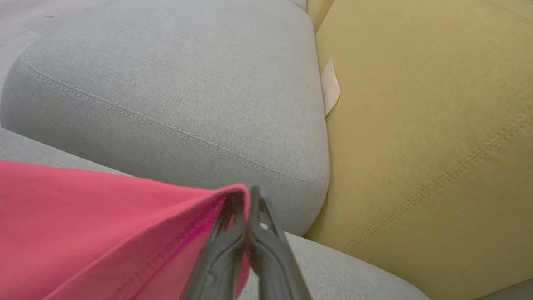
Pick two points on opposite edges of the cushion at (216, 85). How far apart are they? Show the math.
True size: about 51.8 cm
Edges: (57, 28), (324, 124)
Apparent size = sqrt((324 - 57)^2 + (124 - 28)^2) = 284 px
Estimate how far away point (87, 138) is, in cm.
40.5
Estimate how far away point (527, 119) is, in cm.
27.3
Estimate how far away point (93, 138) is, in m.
0.40
